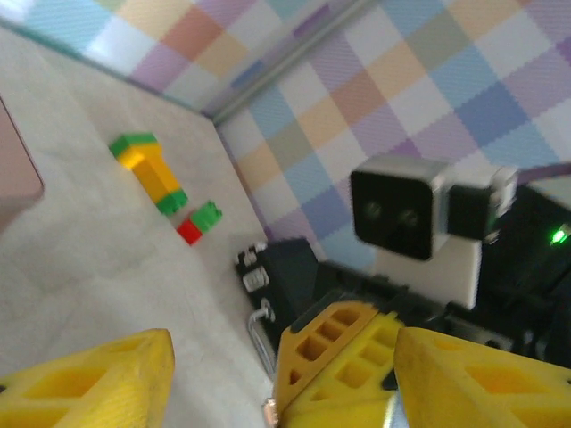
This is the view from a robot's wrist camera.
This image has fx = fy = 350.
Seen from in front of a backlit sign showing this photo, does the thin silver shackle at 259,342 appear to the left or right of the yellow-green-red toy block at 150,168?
Right

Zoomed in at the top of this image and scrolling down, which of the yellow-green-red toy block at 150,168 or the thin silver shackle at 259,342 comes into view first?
The yellow-green-red toy block

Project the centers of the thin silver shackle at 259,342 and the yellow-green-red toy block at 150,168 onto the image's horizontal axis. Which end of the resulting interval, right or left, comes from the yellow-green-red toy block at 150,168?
Left

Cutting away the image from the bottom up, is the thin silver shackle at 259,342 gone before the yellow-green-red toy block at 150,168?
Yes

